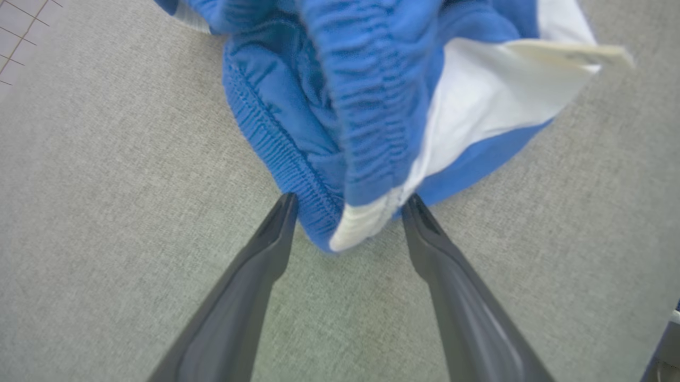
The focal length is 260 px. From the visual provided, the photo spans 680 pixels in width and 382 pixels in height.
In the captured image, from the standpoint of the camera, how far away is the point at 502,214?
0.114m

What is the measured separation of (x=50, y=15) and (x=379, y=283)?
1.015 ft

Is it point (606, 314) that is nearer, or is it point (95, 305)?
point (606, 314)

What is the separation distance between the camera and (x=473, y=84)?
0.282 feet

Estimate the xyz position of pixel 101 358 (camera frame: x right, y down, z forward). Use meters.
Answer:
(-0.122, 0.093, 0.127)

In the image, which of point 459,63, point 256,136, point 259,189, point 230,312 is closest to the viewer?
point 230,312

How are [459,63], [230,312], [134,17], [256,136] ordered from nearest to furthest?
[230,312]
[459,63]
[256,136]
[134,17]

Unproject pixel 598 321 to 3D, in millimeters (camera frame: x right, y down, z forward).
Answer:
(117, 63, 108)

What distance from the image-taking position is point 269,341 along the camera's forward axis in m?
0.117

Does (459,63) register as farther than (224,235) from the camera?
No

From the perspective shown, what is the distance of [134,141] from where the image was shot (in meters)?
0.145

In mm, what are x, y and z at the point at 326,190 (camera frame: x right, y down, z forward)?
(-4, 4, 101)

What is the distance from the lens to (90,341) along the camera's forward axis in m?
0.130

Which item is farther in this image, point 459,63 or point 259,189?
point 259,189

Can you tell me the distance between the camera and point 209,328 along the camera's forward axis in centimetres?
5.8

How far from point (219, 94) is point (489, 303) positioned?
14.9 centimetres

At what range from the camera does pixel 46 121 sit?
0.544 feet

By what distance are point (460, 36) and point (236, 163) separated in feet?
0.362

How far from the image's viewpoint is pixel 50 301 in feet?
0.454

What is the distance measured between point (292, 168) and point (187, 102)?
8.5cm

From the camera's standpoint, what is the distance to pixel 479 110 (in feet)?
0.290

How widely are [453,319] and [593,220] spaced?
97 millimetres

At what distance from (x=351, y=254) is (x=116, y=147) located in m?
0.146
